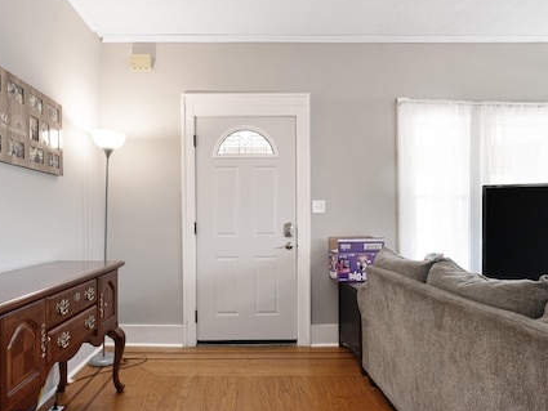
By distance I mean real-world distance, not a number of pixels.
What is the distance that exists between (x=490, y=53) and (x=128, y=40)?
3.21 meters

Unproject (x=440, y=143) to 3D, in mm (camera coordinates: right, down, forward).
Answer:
(1455, -538, 3524)

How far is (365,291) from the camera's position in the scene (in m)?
2.59

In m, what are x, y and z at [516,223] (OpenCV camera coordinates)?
(1.77, 0.14, 2.93)

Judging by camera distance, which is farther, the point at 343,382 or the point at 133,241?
the point at 133,241

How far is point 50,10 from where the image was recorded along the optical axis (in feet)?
8.07

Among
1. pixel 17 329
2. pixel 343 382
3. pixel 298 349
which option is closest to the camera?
pixel 17 329

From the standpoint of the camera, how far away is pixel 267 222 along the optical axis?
3383 millimetres

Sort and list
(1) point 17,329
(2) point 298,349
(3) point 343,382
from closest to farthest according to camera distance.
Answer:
1. (1) point 17,329
2. (3) point 343,382
3. (2) point 298,349

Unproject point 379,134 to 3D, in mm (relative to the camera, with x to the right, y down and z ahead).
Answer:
(927, -623, 3516)

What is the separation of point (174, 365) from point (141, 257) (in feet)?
3.22

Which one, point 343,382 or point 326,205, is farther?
point 326,205

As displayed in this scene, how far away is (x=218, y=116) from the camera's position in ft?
11.1

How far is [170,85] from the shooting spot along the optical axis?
336cm

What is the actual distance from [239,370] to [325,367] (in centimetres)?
65

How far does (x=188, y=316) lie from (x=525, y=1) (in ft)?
11.8

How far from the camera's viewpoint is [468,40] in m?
3.60

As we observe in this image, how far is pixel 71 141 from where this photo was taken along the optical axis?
2.73m

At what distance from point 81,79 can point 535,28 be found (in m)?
3.79

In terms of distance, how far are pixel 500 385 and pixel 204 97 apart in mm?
2927

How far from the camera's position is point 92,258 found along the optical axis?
300cm

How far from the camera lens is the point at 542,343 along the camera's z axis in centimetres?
110

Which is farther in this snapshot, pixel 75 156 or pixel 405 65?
pixel 405 65
